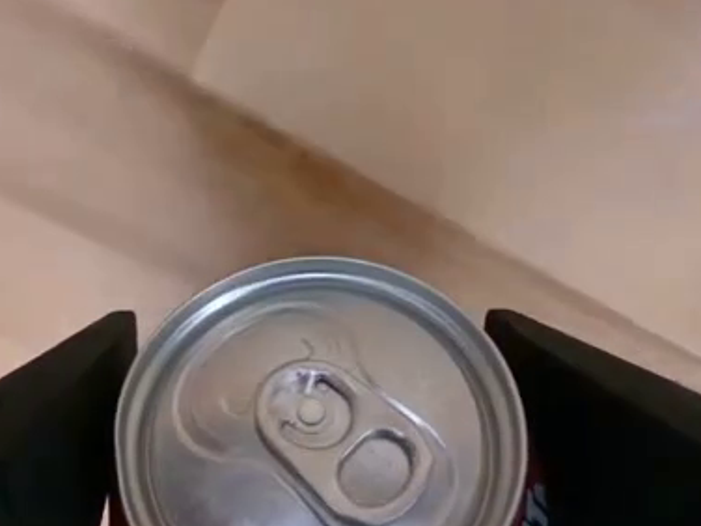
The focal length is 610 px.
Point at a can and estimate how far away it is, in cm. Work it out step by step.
Position in the image: (323, 429)
Edge pixels: (118, 409), (521, 409)
Size in pixels = 521 - 118 = 403 px
Actual size ≈ 5.5 cm
Depth = focal length * actual size / size in pixels = 610 * 5.5 / 403 = 8.3 cm
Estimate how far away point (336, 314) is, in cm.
8.9
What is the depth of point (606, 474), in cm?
7.5
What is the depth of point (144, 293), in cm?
14.1
